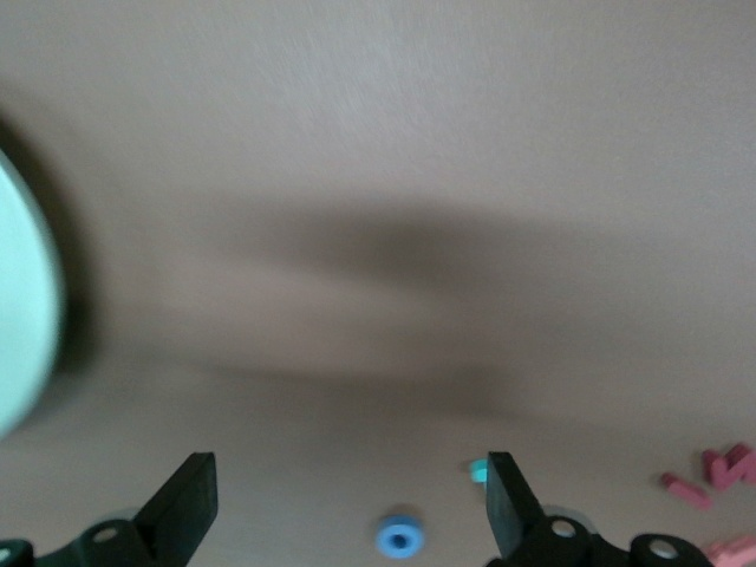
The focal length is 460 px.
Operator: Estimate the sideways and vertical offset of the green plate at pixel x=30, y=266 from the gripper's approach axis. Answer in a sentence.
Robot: The in-plane displacement from the gripper axis to the green plate at pixel x=30, y=266 amounts to 0.156 meters to the left and 0.068 meters up.
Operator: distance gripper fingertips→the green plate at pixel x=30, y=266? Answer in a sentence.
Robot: The gap between the jaw tips and the green plate at pixel x=30, y=266 is about 0.179 meters.
